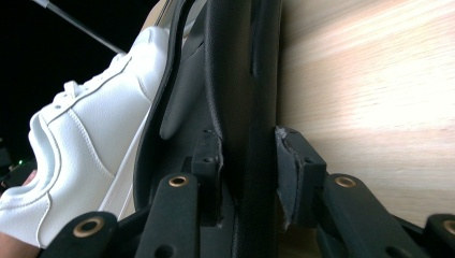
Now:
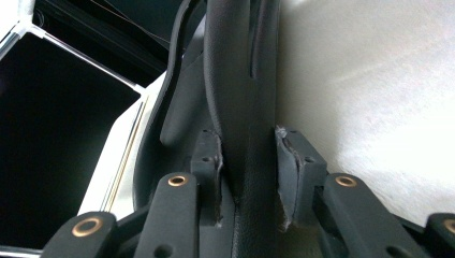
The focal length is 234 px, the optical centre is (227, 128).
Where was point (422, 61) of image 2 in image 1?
out of view
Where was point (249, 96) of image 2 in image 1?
moved
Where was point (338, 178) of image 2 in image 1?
on the gripper
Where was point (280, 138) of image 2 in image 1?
on the gripper
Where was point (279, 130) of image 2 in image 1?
on the gripper
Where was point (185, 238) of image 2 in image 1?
on the gripper
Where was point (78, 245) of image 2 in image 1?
on the gripper
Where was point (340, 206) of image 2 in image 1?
on the gripper
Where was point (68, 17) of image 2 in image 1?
out of view
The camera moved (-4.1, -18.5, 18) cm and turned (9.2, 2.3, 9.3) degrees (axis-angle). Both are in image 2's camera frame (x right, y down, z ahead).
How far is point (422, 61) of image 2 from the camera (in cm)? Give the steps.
Same point in image 1: out of view, so can't triangulate
Estimated depth ≈ 9.9 cm
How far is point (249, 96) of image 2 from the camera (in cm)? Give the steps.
Same point in image 1: it moved, so can't triangulate
Estimated depth ≈ 10.1 cm
